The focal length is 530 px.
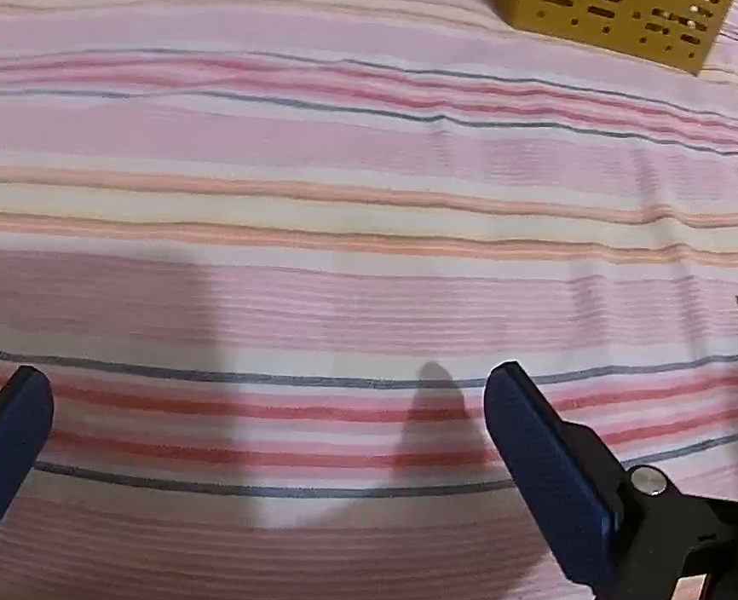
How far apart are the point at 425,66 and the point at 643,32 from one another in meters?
0.160

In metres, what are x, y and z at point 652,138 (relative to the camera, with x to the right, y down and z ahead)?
(0.139, -0.069, 0.217)

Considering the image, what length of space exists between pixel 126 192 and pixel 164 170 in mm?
15

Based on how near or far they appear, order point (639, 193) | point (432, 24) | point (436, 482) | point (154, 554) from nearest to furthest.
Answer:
point (154, 554), point (436, 482), point (639, 193), point (432, 24)

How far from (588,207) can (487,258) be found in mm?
55

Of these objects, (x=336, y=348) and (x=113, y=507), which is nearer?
(x=113, y=507)

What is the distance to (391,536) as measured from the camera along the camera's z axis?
116 mm

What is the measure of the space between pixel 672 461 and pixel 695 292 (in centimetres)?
6.8

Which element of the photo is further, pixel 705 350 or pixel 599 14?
pixel 599 14

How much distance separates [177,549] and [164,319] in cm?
6.0

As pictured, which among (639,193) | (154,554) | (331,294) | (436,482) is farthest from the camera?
(639,193)

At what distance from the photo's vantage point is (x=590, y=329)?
0.513ft

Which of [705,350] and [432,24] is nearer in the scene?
[705,350]

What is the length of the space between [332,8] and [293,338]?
173mm

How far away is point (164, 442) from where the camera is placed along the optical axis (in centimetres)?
11.6

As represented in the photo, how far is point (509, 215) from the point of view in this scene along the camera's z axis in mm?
175

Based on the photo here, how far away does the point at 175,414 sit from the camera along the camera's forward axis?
4.73 inches

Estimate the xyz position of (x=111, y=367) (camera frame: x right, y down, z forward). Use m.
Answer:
(-0.064, 0.019, 0.122)

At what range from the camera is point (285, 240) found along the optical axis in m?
0.152

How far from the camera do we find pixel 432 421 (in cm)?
13.3

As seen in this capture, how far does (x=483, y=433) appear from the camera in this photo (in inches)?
5.27

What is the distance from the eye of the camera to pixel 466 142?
0.190 meters

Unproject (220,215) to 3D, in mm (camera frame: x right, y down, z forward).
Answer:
(-44, -25, 152)
